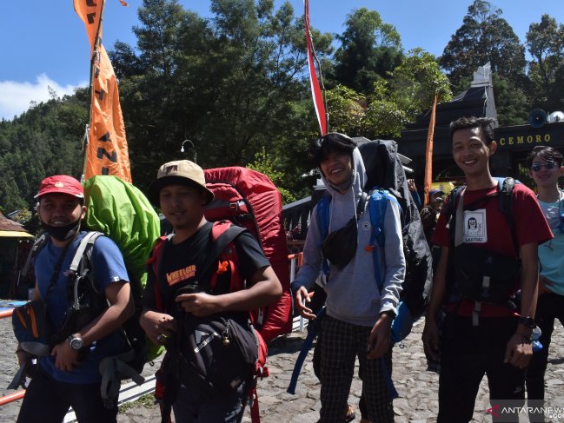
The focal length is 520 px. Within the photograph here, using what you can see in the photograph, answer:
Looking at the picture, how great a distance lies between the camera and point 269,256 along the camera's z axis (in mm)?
2788

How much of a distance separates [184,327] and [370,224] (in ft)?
3.79

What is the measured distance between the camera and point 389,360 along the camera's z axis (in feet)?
10.2

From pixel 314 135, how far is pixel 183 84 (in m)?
6.80

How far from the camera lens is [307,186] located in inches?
1055

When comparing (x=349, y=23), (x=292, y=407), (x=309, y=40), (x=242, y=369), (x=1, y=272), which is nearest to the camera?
(x=242, y=369)

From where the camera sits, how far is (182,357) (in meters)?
2.19

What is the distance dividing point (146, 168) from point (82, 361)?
2511cm

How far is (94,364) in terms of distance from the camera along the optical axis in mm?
2519

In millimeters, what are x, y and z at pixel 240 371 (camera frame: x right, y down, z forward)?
(-175, 672, 2185)

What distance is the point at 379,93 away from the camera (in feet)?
86.9

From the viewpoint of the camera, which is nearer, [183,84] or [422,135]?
[422,135]

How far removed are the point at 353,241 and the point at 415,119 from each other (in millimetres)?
24646

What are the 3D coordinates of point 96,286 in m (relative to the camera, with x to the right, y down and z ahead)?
(-0.89, 0.36, 2.51)

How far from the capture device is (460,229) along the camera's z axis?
102 inches

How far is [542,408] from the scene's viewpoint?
11.0 ft

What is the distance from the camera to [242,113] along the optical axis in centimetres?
2477

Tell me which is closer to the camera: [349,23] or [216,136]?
[216,136]

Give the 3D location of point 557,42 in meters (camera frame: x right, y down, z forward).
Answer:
(29.71, -18.18, 55.20)

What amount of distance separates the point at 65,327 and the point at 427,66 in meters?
27.8

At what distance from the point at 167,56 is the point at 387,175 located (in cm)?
2695

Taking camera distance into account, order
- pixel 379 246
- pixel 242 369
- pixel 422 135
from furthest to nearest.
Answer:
1. pixel 422 135
2. pixel 379 246
3. pixel 242 369

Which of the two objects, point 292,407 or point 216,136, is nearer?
point 292,407
